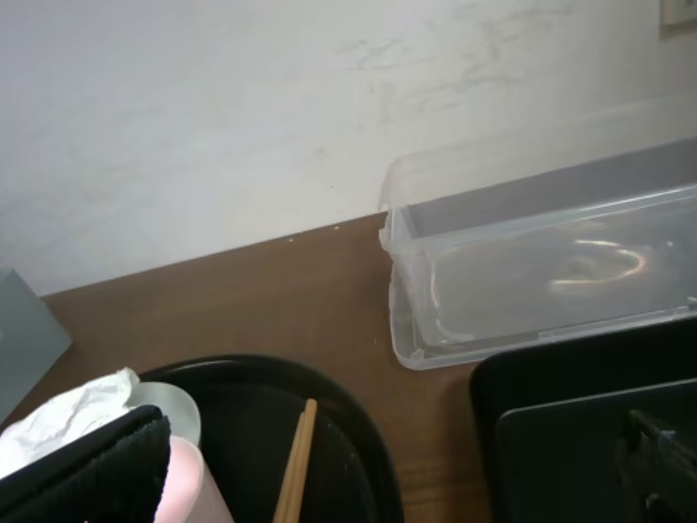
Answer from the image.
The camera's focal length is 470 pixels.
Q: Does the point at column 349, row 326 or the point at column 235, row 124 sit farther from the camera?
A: point at column 235, row 124
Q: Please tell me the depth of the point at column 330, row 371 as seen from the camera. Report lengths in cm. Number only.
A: 38.1
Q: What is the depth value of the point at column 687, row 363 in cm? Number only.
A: 26.2
